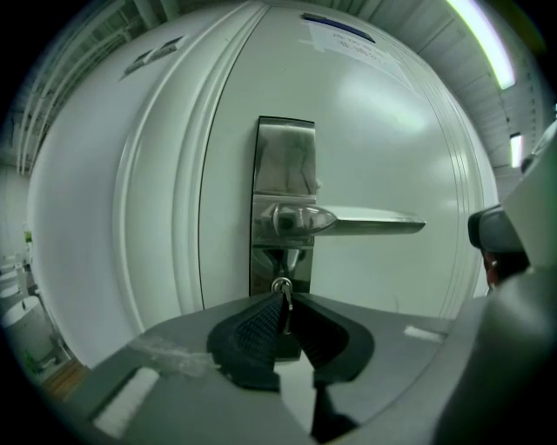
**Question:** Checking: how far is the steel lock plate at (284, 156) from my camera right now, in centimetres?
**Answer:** about 12.2 centimetres

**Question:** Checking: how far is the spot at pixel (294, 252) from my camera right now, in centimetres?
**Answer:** about 12.2 centimetres

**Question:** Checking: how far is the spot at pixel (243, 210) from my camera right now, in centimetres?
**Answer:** about 12.3 centimetres

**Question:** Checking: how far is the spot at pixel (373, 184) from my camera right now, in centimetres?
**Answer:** about 14.5 centimetres

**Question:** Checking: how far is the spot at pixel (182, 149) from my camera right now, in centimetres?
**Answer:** about 10.5 centimetres

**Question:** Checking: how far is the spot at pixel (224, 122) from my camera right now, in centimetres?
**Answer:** about 11.5 centimetres

